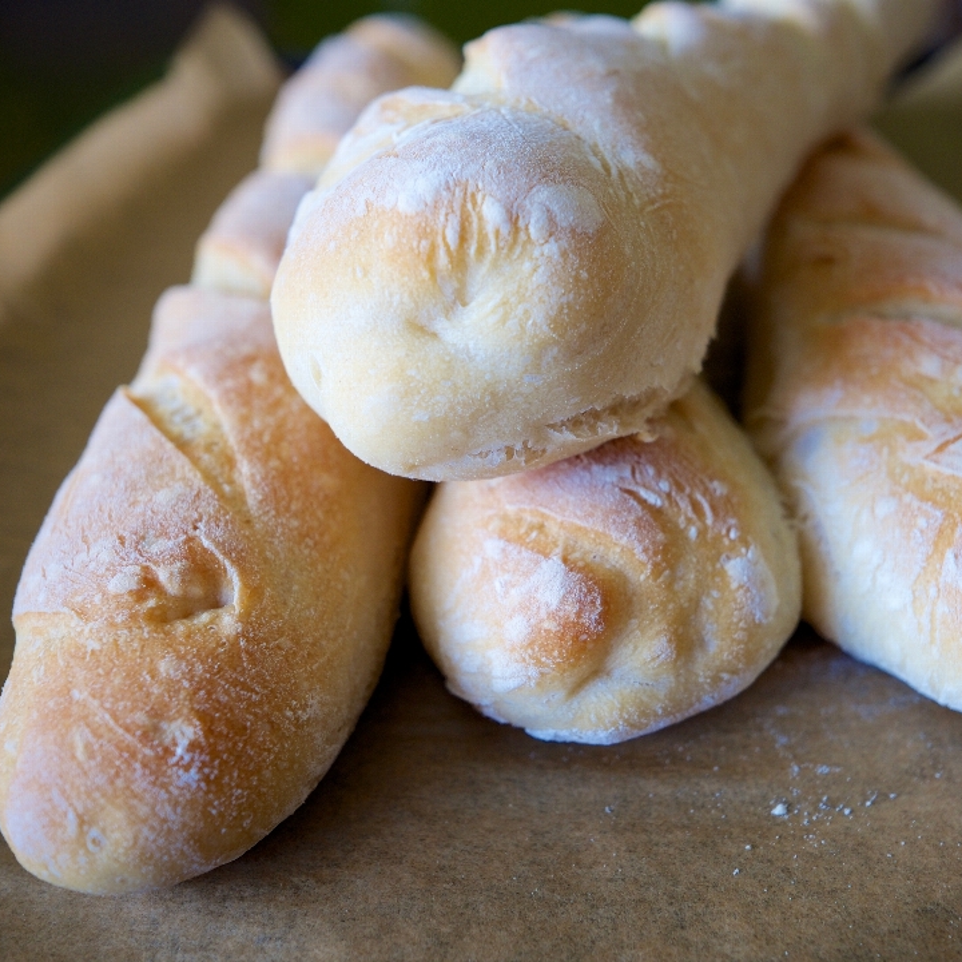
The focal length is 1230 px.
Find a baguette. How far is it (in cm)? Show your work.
Pixel: (195, 589)
Opposite edges: (122, 890), (369, 22)
Span in pixels = sqrt((369 - 122)**2 + (890 - 22)**2) = 902 px
Physical span ~ 16.8 cm
Distance from the camera = focal length * physical span / span in pixels = 1230 * 16.8 / 902 = 22.9 cm
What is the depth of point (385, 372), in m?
0.211
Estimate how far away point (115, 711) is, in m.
0.213
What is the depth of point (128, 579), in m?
0.223
